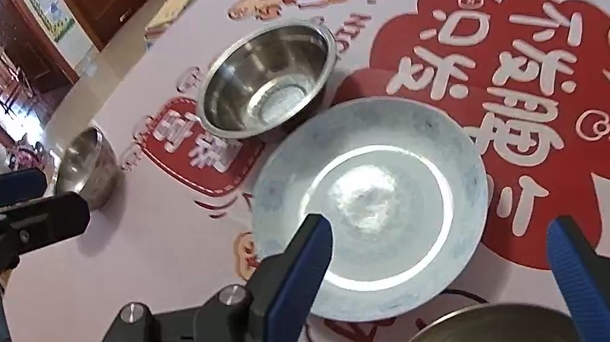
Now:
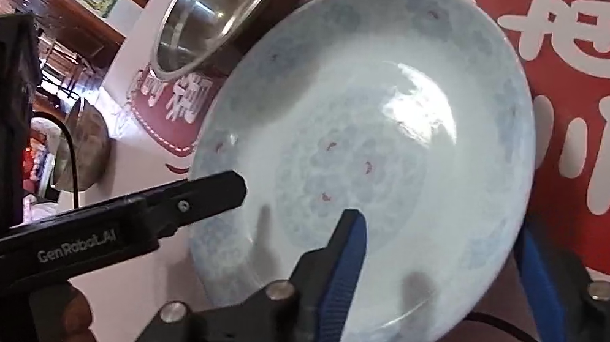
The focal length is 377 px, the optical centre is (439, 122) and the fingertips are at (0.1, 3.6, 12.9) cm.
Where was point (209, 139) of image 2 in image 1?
[266, 185]
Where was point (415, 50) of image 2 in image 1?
[415, 142]
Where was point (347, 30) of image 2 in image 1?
[370, 124]
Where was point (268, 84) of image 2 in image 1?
[310, 155]
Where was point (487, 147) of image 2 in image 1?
[459, 201]
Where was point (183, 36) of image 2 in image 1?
[219, 102]
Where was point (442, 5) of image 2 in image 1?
[435, 119]
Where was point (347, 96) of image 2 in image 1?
[369, 167]
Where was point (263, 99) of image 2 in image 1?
[306, 163]
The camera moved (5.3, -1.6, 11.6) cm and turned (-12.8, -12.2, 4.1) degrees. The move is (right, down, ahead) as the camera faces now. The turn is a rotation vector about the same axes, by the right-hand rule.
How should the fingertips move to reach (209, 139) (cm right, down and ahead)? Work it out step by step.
Match in image 1: (266, 185)
Lens distortion: too large to triangulate
Estimated depth ≈ 17.9 cm
Right of the camera ≈ -12.7 cm
Down from the camera ≈ 0.9 cm
Offset = (right, down, depth) - fingertips = (-12.7, 0.9, 17.9) - (0.1, 3.6, 12.9) = (-12.8, -2.7, 5.0) cm
If I closed now, would that point be between the fingertips? no
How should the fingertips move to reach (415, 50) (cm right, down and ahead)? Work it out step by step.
Match in image 1: (415, 142)
Lens distortion: small
Corrected for the turn = (415, 142) rotated by (12.8, 12.2, -4.1) degrees = (495, 55)
Parallax in x = 495 - 415 = 80 px
Pixels from centre = 495 - 439 = 56 px
Depth = (focal length · move right - pixels from centre · move ahead) / parallax = (377 · 5.3 - 56 · 11.6) / 80 = (1998.1 - 649.6) / 80 = 1348.5 / 80 = 16.9 cm
Right of the camera = (x - centre x) · depth / focal length = (415 - 439) · 16.9 / 377 = -1.1 cm
Down from the camera = (y - centre y) · depth / focal length = (50 - 122) · 16.9 / 377 = -3.2 cm
Offset = (right, down, depth) - fingertips = (-1.1, -3.2, 16.9) - (0.1, 3.6, 12.9) = (-1.2, -6.8, 4.0) cm
If I closed now, would that point be between the fingertips? no
